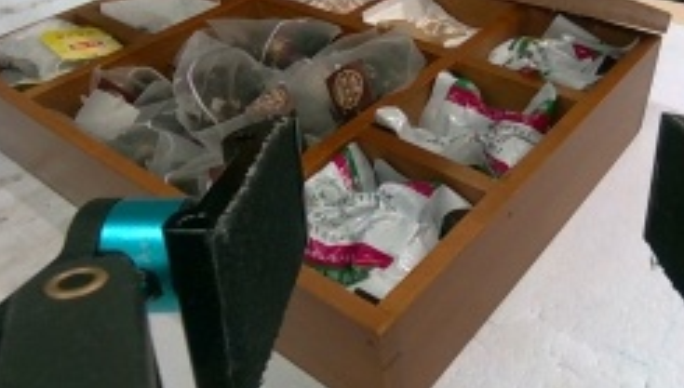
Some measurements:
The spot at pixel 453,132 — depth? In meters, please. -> 0.227
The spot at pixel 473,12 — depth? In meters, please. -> 0.302
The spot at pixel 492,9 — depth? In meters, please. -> 0.295
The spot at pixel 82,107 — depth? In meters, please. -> 0.271
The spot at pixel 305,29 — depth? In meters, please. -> 0.290
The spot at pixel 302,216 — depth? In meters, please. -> 0.115
